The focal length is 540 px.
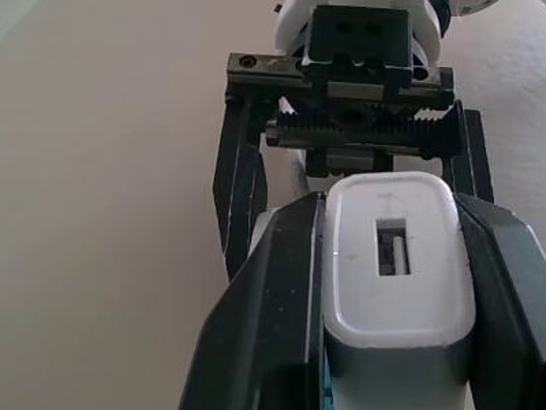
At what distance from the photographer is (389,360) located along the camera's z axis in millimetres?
72

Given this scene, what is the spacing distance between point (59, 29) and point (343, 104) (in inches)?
12.33

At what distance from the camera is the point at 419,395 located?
77mm

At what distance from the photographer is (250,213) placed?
17.2 centimetres

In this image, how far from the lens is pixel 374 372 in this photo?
75mm

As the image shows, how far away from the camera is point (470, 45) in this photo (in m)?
0.313

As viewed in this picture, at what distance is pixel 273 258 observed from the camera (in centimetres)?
8.0

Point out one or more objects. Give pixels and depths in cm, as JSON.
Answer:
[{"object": "white charger", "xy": [396, 286], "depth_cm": 7.7}]

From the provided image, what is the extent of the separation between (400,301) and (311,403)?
0.020 metres

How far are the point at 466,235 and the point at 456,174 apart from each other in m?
0.096

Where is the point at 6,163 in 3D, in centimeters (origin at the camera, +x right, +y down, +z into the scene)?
(-13.0, -2.1, 27.8)

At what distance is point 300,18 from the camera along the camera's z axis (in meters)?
0.179

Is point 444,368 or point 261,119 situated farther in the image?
point 261,119

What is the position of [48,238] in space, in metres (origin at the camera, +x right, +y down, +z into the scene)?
(-0.090, 0.013, 0.230)

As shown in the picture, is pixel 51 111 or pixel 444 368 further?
pixel 51 111

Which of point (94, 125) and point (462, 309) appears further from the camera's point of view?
point (94, 125)

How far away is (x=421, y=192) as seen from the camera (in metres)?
0.091
